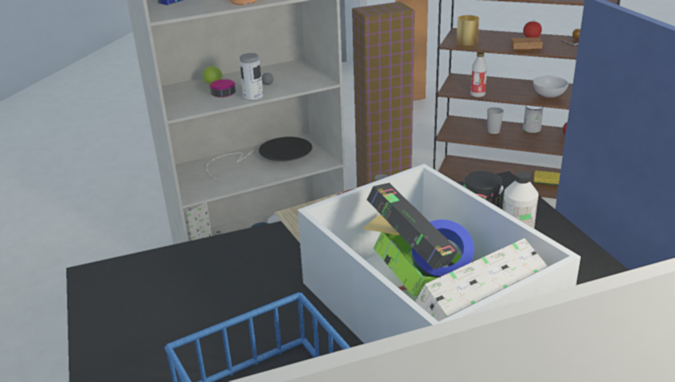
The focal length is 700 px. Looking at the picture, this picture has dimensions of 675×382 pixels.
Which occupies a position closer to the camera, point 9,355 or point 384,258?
point 384,258

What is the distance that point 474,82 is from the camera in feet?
9.089

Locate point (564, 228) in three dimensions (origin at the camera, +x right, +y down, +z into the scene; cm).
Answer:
(49.1, 8.2, 151.0)

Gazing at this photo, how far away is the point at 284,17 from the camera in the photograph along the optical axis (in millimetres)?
2509

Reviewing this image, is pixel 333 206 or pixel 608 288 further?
pixel 333 206

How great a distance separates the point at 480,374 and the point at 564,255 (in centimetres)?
43.2

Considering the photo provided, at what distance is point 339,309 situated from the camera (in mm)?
1272

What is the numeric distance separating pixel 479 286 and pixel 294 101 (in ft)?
5.577

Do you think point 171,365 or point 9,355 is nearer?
point 171,365

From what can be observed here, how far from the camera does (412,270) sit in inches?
48.09

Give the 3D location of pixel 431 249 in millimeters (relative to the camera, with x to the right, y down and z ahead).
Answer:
(162, 100, 1199)

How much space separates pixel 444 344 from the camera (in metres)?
0.745

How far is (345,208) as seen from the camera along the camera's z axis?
52.96 inches

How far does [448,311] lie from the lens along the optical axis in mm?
1061

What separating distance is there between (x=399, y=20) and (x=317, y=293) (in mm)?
1430

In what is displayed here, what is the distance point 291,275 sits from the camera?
140.2 cm

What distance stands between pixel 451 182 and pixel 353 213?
0.201m
